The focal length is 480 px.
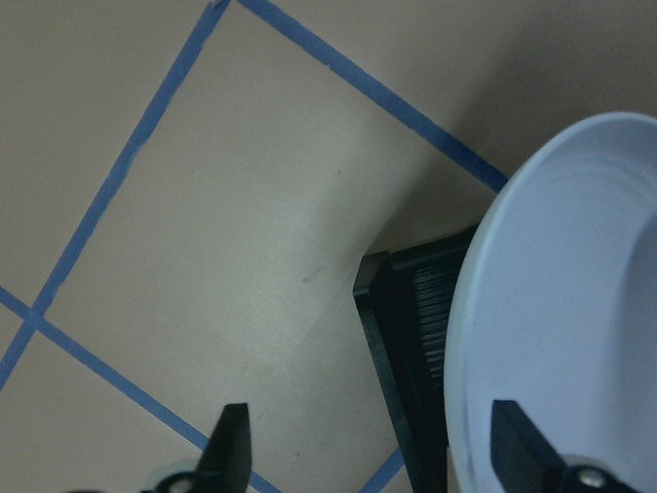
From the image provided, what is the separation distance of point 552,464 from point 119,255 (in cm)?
25.6

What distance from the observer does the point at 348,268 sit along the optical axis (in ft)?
0.89

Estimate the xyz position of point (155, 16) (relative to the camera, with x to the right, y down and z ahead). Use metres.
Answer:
(-0.097, -0.127, 0.261)

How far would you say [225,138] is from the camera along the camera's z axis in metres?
0.27

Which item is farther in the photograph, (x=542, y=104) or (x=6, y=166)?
(x=6, y=166)

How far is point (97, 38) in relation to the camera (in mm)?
267

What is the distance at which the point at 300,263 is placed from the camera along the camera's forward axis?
0.28 metres

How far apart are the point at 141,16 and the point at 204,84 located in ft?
0.17

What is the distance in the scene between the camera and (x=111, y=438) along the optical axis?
31.0 centimetres

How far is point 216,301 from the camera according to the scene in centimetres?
28.5

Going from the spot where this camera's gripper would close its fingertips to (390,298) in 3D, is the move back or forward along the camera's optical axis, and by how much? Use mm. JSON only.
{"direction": "forward", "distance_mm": 75}

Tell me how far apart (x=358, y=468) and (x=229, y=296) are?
0.13 m

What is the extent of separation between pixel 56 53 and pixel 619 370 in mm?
336

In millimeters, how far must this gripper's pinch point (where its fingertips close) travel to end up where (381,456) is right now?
148

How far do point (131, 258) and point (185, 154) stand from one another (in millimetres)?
72

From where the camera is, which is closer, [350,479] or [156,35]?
[156,35]

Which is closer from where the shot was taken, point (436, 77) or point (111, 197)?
point (436, 77)

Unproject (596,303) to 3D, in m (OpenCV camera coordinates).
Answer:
(0.116, 0.024, 0.207)

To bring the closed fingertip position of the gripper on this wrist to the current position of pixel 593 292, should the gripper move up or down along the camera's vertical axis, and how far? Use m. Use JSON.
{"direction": "up", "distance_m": 0.038}

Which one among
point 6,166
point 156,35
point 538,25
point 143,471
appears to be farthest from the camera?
point 143,471

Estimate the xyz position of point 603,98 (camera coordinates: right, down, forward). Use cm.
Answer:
(13.8, -7.6, 24.1)

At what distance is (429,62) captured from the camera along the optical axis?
24.9 cm

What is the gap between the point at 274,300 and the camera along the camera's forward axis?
0.28m

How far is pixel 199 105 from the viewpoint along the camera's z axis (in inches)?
10.50

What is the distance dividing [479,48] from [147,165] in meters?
0.19

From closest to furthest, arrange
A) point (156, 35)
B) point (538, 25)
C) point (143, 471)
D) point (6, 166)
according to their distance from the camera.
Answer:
point (538, 25), point (156, 35), point (6, 166), point (143, 471)

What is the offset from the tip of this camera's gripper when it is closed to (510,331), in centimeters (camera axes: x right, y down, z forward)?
(5.8, -2.5, 2.7)
